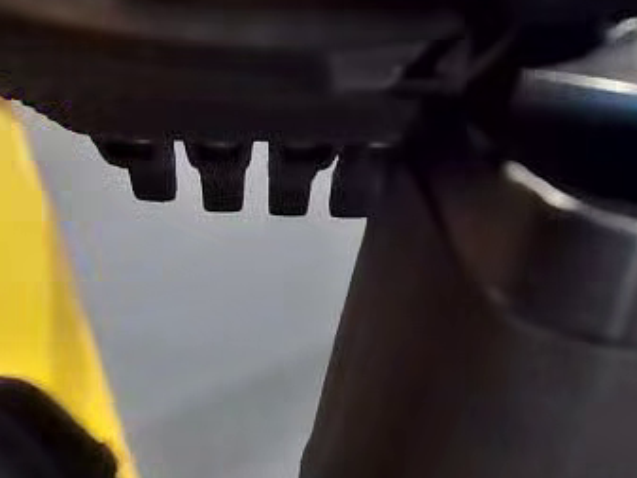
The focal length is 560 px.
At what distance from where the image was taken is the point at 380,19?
0.164 feet

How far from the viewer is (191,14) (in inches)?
1.94

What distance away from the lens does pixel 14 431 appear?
16.9cm

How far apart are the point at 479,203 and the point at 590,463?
26mm

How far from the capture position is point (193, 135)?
70 mm

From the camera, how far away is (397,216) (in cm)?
6.3

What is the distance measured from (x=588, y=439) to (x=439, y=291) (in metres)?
0.018

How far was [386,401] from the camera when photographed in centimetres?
6.3

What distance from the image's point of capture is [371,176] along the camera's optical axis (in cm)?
9.2

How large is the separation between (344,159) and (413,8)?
0.042 metres

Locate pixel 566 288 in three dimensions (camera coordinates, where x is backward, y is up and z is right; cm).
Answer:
(-4.9, -0.4, 2.0)

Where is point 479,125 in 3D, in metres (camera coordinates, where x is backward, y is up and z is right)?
(-0.055, 0.010, 0.015)

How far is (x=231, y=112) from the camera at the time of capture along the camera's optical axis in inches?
2.46

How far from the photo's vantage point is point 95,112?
6.4cm

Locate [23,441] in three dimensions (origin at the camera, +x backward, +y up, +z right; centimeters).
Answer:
(-17.2, -6.7, -9.7)
